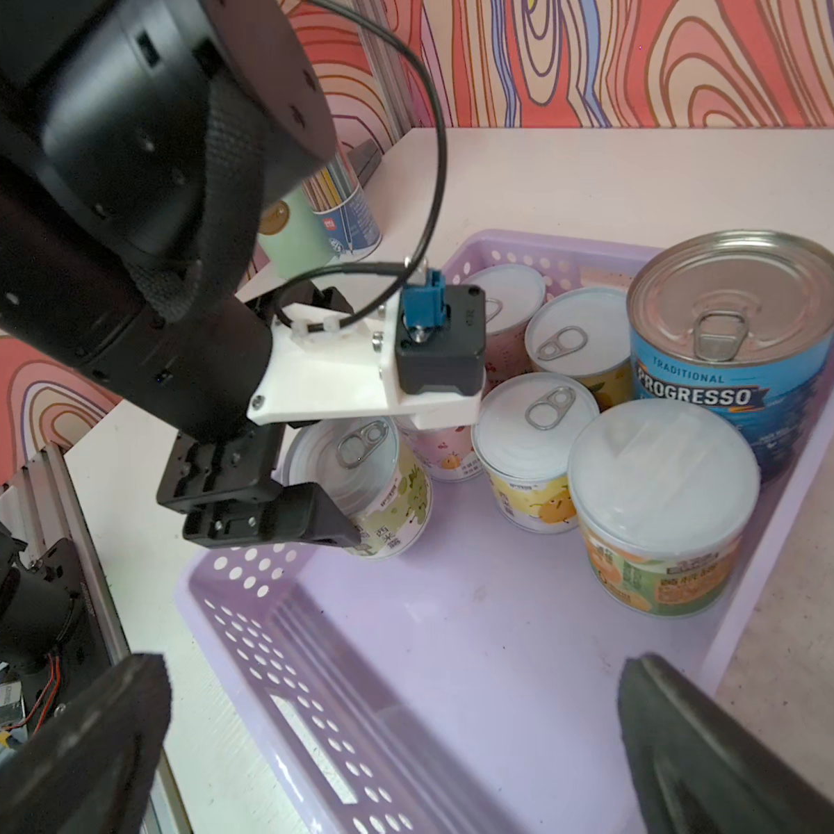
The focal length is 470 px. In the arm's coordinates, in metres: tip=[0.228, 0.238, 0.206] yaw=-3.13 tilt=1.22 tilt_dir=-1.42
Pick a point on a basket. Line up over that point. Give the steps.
Basket: at (478, 634)
Where the gripper would land: (540, 792)
Error right in the picture ≈ -0.024 m
Error up in the picture ≈ 0.073 m
Picture right, in the arm's axes = (cos(yaw), sin(yaw)) = (cos(-3.13), sin(-3.13)) = (-1.000, -0.012)
Picture up, in the arm's axes = (-sin(yaw), cos(yaw)) = (0.012, -1.000)
Move = error right × picture right + error up × picture up = -0.024 × (-1.000, -0.012) + 0.073 × (0.012, -1.000) = (0.025, -0.073) m
Goal = tip + move = (0.228, 0.238) + (0.025, -0.073) = (0.253, 0.165) m
Distance to move = √(0.025² + (-0.073)²) = 0.077 m
Lined up already (within 0.02 m)? 0.077 ≥ 0.02, so no
